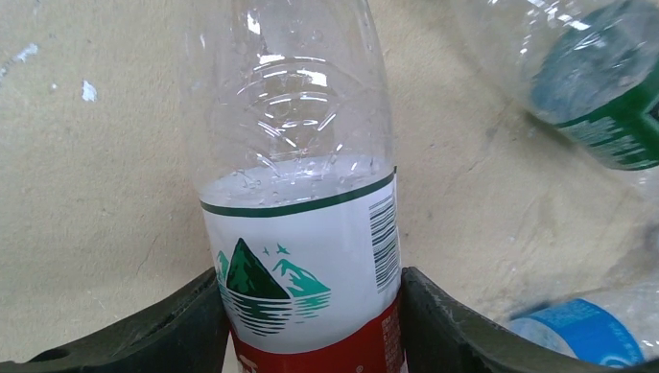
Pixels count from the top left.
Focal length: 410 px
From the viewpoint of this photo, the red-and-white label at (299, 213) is 9.7 cm away.
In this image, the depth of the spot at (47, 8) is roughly 15.0 cm.
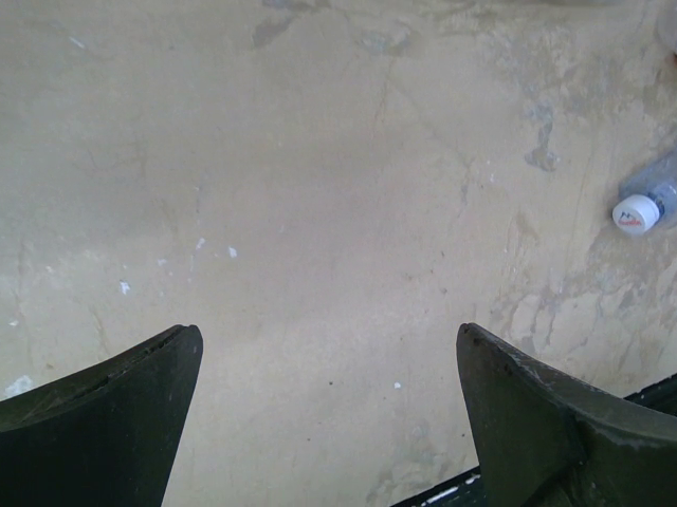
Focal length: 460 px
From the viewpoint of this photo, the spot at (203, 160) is 30.5 cm away.
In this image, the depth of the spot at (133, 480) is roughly 10.1 cm.
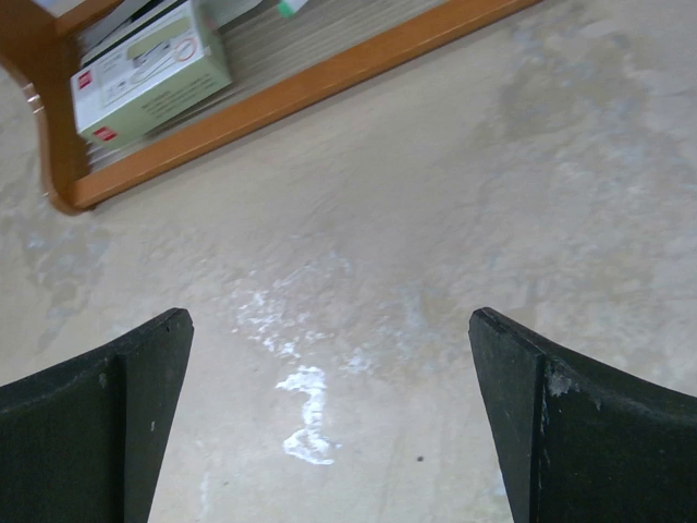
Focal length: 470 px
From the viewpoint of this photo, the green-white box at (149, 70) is 31.1 cm away.
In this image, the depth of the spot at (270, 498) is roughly 28.5 cm.
